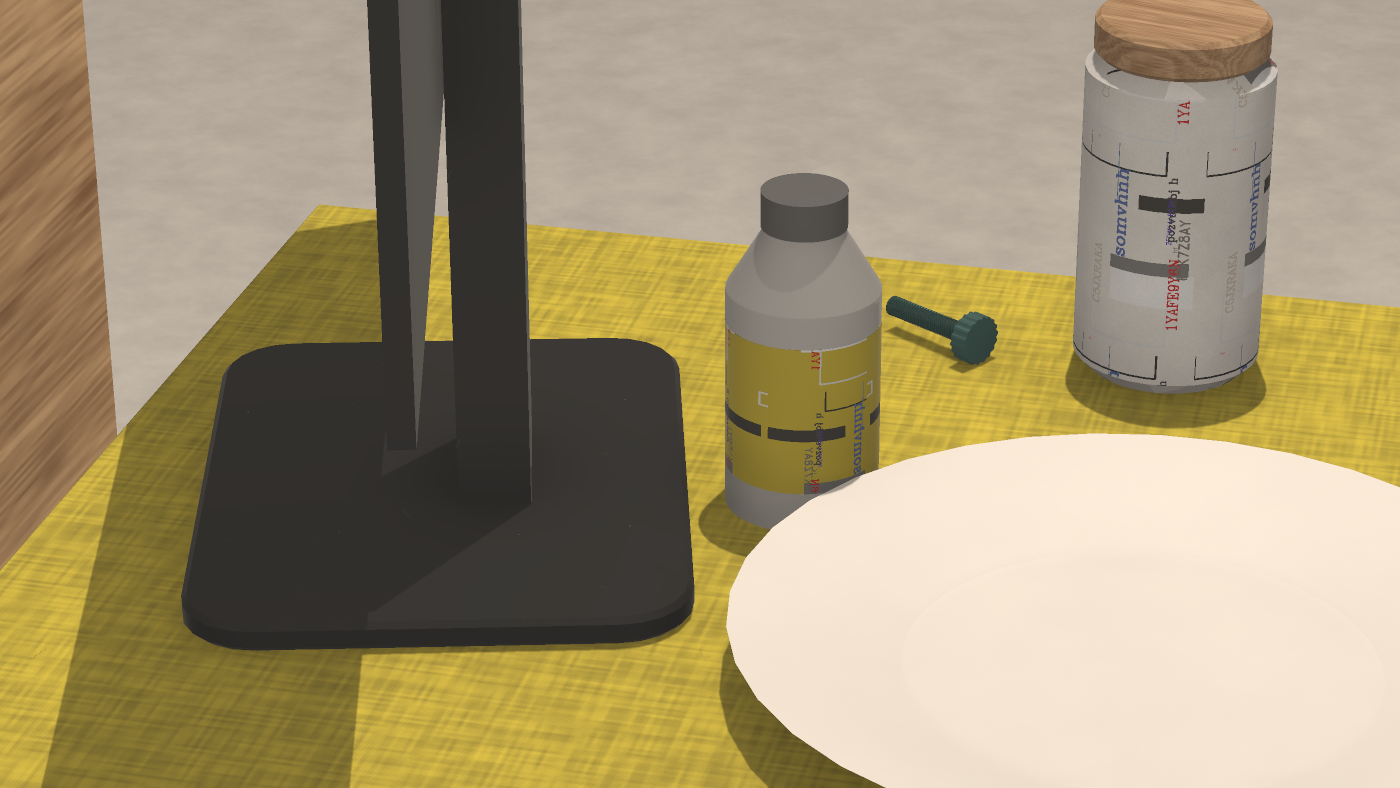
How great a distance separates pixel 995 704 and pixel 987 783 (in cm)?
5.9

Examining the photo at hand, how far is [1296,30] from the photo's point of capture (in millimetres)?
4077

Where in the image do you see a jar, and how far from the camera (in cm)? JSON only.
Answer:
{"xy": [1174, 192], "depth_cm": 134.0}

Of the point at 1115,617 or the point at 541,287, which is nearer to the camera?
the point at 1115,617

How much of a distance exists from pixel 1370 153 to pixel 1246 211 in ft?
8.052

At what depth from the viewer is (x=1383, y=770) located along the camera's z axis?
112.1cm

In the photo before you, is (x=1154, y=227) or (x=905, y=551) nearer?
(x=905, y=551)

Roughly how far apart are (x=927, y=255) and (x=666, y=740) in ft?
7.840

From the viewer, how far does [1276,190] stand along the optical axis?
144.36 inches

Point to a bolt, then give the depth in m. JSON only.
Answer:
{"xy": [962, 332], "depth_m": 1.396}

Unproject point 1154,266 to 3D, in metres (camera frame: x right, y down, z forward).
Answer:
(0.166, -0.047, 1.354)

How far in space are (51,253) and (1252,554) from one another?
1.810 ft

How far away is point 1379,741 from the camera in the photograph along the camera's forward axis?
45.07 inches

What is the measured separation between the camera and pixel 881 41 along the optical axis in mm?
4050

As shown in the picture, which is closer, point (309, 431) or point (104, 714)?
point (104, 714)

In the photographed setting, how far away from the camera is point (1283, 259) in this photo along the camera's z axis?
3.514 metres

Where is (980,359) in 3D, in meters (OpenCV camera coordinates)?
(0.106, -0.013, 1.405)

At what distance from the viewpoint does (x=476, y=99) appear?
1.216 metres

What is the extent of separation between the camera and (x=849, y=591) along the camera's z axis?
1.223m
